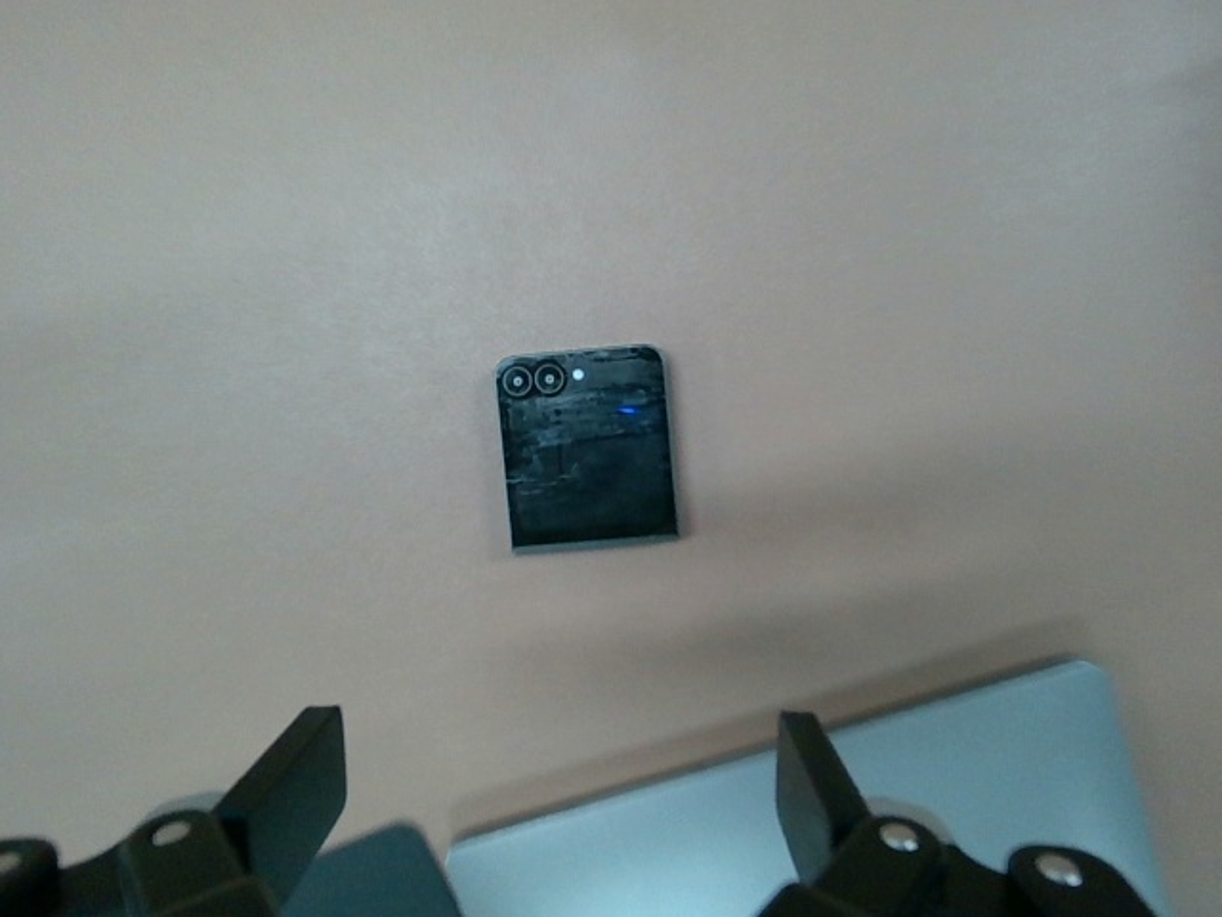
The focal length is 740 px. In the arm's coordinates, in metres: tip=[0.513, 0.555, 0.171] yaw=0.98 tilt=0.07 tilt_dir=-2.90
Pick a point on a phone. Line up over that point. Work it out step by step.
Phone: at (583, 411)
Spot straight below the gripper: (608, 569)
Gap right in the picture ≈ -0.009 m
Gap up in the picture ≈ 0.071 m
Picture right, in the arm's axes = (cos(yaw), sin(yaw)) = (cos(0.98), sin(0.98)) = (0.557, 0.830)
Picture up, in the arm's axes = (-sin(yaw), cos(yaw)) = (-0.830, 0.557)
Move = gap right × picture right + gap up × picture up = -0.009 × (0.557, 0.830) + 0.071 × (-0.830, 0.557) = (-0.064, 0.032) m
Goal = tip + move = (0.513, 0.555) + (-0.064, 0.032) = (0.449, 0.587) m
Length of the move = √((-0.064)² + 0.032²) = 0.072 m
Lined up to begin with (within 0.02 m)? 0.072 ≥ 0.02, so no
